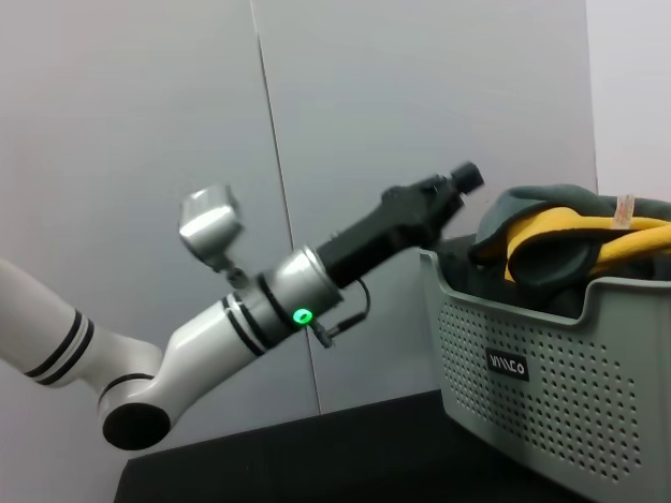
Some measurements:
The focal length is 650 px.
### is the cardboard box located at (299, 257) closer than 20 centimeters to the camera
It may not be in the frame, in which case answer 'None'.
None

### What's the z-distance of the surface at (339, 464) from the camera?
Approximately 64.2 centimeters.

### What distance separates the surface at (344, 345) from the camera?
Approximately 76.9 centimeters.

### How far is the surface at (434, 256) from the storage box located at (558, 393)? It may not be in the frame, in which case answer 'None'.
Approximately 17.6 centimeters.

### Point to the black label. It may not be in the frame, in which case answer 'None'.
(507, 367)

